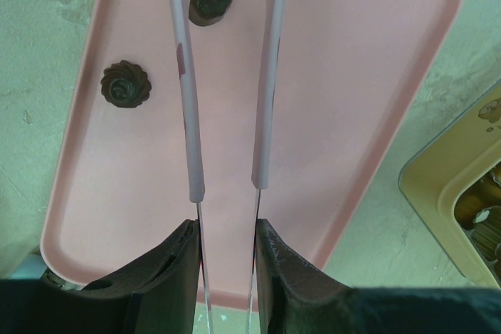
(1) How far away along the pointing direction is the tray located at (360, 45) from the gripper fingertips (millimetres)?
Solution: 133 millimetres
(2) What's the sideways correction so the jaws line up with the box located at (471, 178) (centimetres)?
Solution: 16.7 centimetres to the right
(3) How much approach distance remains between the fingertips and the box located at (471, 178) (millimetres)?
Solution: 59 millimetres
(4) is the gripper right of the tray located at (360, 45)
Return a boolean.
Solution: false
